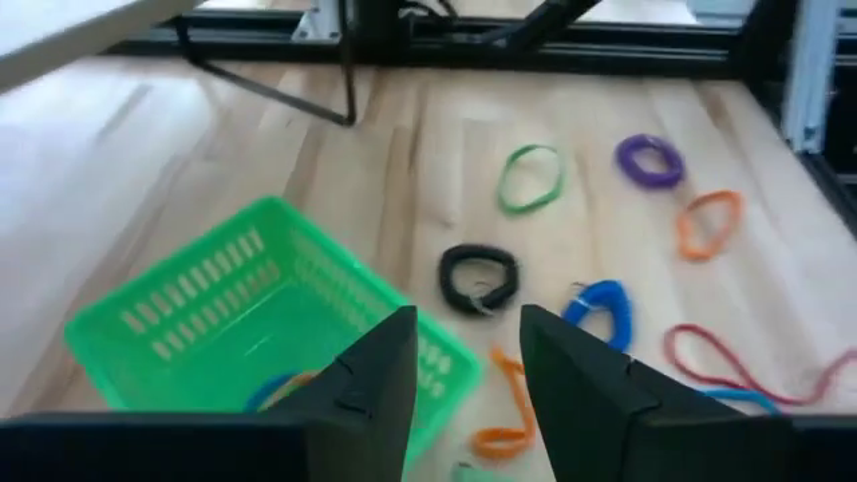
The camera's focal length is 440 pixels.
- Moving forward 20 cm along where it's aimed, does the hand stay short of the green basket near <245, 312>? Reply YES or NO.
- NO
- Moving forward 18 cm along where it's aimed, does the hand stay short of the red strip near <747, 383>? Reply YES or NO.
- NO
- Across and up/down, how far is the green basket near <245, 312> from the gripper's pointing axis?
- 11.9 cm left and 6.7 cm down
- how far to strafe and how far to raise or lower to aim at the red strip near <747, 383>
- 16.0 cm right and 9.4 cm down
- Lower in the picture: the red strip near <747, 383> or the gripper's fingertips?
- the red strip near <747, 383>
